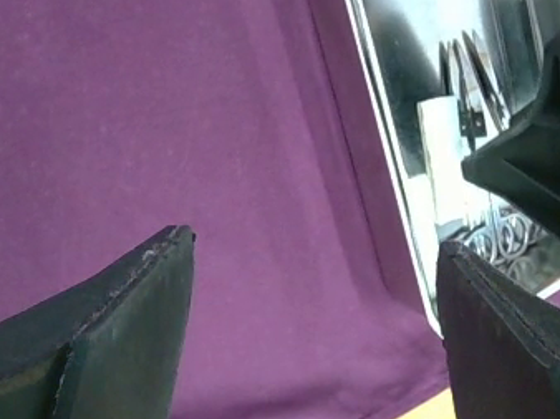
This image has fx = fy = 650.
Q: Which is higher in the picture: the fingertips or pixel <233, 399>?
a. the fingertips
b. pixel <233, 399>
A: a. the fingertips
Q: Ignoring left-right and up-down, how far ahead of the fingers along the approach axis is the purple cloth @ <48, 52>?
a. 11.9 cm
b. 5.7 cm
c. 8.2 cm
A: a. 11.9 cm
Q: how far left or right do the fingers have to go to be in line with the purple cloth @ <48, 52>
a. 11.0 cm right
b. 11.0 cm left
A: b. 11.0 cm left
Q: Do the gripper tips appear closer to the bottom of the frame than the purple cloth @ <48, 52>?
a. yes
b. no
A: a. yes
